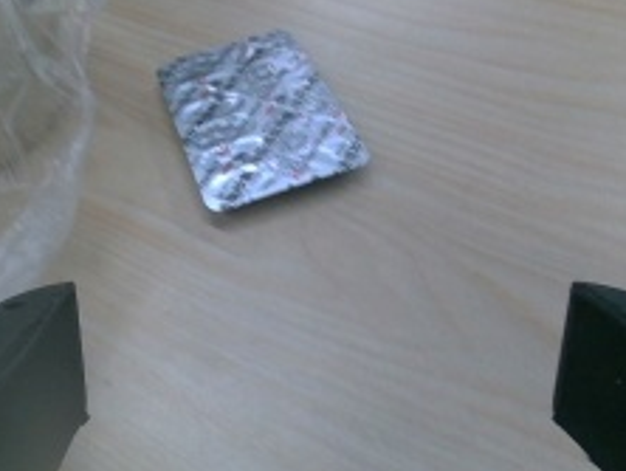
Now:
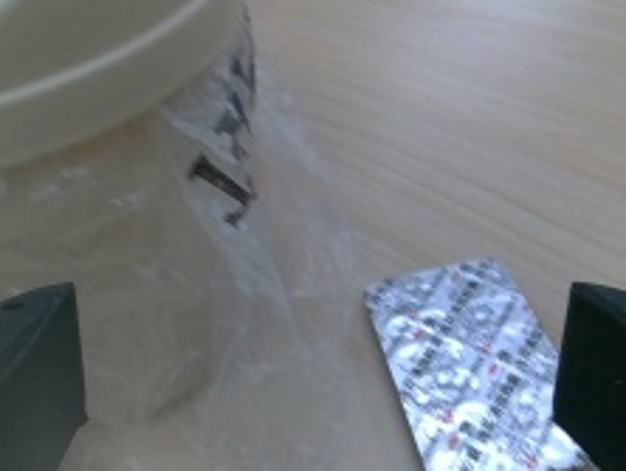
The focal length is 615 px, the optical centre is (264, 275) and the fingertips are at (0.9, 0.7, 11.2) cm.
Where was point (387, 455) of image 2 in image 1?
[172, 194]
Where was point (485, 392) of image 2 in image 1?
[260, 128]
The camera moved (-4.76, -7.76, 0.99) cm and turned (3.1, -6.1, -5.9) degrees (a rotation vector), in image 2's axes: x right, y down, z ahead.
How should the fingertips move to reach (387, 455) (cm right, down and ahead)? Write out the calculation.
Match in image 1: (172, 194)
Lens distortion: small
Without the rotation = (172, 194) rotated by (-3.1, 6.1, 5.9) degrees = (245, 223)
Parallax in y = 223 - 455 = -232 px
Pixels from centre = 223 - 275 = -52 px
Depth = (focal length * move down - pixels from centre * move ahead) / parallax = (615 * (-7.76) - (-52) * 0.99) / (-232) = (-4772.4 - (-51.48)) / (-232) = -4720.92 / (-232) = 20.3 cm
Right of the camera = (x - centre x) * depth / focal length = (387 - 264) * 20.3 / 615 = 4.1 cm
Down from the camera = (y - centre y) * depth / focal length = (455 - 275) * 20.3 / 615 = 5.9 cm
Offset = (right, down, depth) - fingertips = (4.1, 5.9, 20.3) - (0.9, 0.7, 11.2) = (3.2, 5.2, 9.1) cm
Between the fingers? no
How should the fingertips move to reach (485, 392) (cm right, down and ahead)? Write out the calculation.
Match in image 1: (260, 128)
Lens distortion: small
Without the rotation = (260, 128) rotated by (-3.1, 6.1, 5.9) degrees = (339, 166)
Parallax in y = 166 - 392 = -226 px
Pixels from centre = 166 - 275 = -109 px
Depth = (focal length * move down - pixels from centre * move ahead) / parallax = (615 * (-7.76) - (-109) * 0.99) / (-226) = (-4772.4 - (-107.91)) / (-226) = -4664.49 / (-226) = 20.6 cm
Right of the camera = (x - centre x) * depth / focal length = (485 - 264) * 20.6 / 615 = 7.4 cm
Down from the camera = (y - centre y) * depth / focal length = (392 - 275) * 20.6 / 615 = 3.9 cm
Offset = (right, down, depth) - fingertips = (7.4, 3.9, 20.6) - (0.9, 0.7, 11.2) = (6.5, 3.2, 9.4) cm
Between the fingers? no
